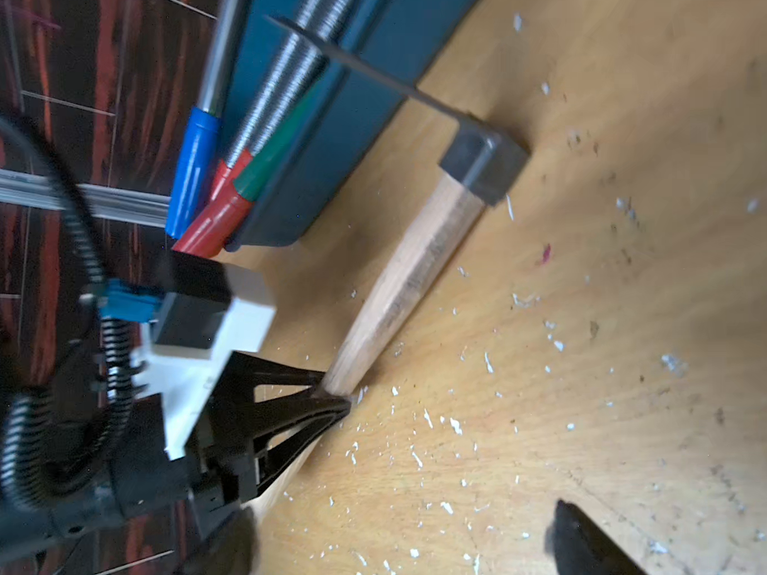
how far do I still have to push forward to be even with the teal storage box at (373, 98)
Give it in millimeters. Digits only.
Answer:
235
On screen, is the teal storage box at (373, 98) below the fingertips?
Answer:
no
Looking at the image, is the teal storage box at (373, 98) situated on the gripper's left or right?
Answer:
left
